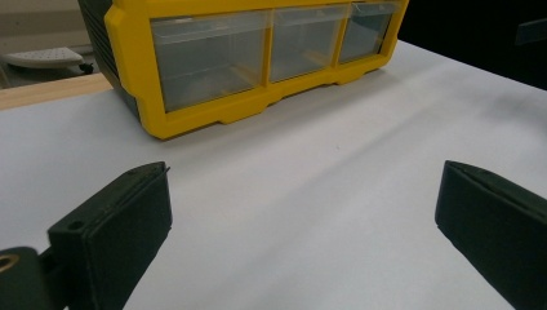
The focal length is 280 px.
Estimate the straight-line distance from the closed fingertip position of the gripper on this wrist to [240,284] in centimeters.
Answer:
9.4

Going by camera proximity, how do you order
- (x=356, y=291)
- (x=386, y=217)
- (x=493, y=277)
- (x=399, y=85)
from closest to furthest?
1. (x=493, y=277)
2. (x=356, y=291)
3. (x=386, y=217)
4. (x=399, y=85)

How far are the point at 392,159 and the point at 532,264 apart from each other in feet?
0.748

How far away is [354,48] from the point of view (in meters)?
0.399

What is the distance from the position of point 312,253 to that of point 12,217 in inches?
8.07

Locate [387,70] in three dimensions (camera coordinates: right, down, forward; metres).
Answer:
(0.190, -0.142, 0.466)

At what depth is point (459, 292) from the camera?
17.8 centimetres

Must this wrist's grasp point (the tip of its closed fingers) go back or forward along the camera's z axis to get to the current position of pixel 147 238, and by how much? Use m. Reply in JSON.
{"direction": "back", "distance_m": 0.038}

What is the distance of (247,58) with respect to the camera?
28.3 cm

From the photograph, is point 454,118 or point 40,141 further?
point 454,118

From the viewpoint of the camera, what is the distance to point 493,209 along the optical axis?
0.070 metres

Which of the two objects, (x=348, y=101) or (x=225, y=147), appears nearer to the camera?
(x=225, y=147)

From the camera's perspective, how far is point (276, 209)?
21.6 centimetres

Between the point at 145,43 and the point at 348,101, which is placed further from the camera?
the point at 348,101

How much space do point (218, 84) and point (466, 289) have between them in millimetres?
259

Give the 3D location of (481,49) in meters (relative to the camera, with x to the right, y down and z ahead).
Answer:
(0.755, -0.383, 1.007)

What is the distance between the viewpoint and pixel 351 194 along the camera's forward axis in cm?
23.7

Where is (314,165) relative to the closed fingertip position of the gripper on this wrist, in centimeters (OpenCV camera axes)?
(2.8, 0.2, 14.7)

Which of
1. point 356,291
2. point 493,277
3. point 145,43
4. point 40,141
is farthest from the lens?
point 40,141

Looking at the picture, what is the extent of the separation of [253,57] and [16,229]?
0.770 feet

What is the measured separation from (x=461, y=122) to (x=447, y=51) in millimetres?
937

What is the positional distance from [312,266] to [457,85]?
16.52 inches

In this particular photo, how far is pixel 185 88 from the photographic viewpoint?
0.842 ft

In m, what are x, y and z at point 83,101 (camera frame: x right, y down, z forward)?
(-0.208, -0.059, 0.303)

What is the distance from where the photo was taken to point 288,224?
207 mm

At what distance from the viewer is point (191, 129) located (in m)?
0.283

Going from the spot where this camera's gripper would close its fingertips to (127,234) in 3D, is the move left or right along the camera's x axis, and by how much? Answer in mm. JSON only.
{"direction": "left", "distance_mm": 44}
